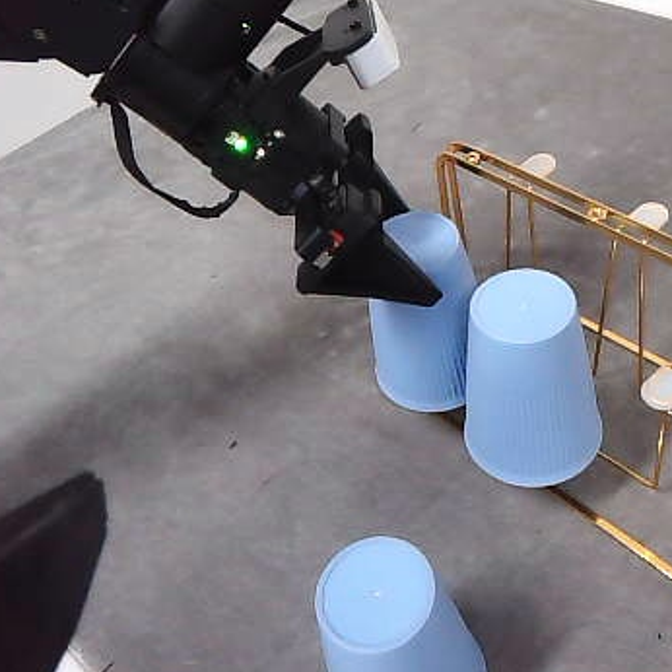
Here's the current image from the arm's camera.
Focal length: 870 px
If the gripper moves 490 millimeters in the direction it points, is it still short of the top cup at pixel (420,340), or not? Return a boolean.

false

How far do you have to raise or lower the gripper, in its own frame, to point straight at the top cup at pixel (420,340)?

down by 143 millimeters

